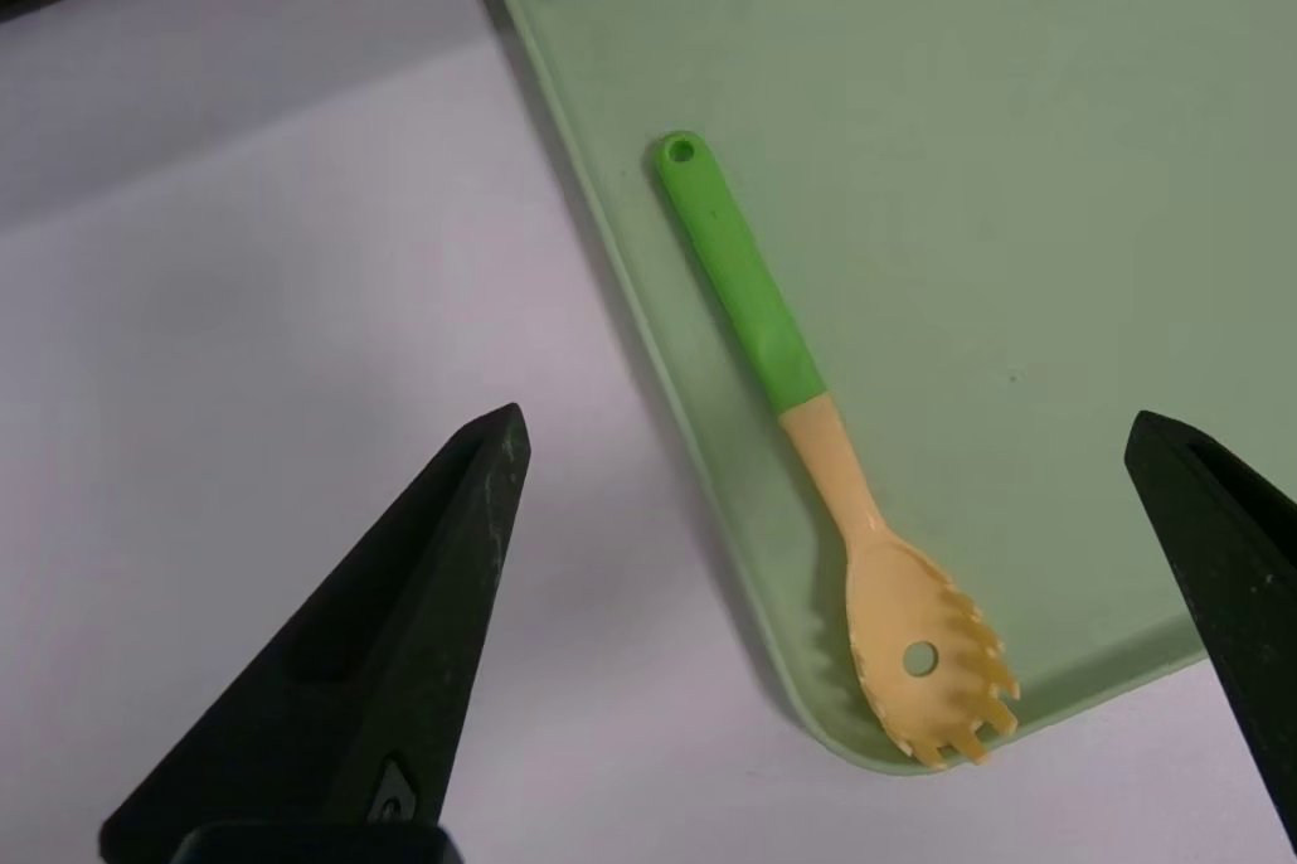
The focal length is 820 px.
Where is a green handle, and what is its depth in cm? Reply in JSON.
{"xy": [684, 161], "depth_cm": 21.3}
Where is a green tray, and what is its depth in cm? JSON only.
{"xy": [1194, 209], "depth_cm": 22.4}
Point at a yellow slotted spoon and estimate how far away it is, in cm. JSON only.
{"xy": [936, 678], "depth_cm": 21.7}
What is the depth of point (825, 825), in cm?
22.2
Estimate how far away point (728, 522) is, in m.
0.215
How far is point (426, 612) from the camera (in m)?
0.084
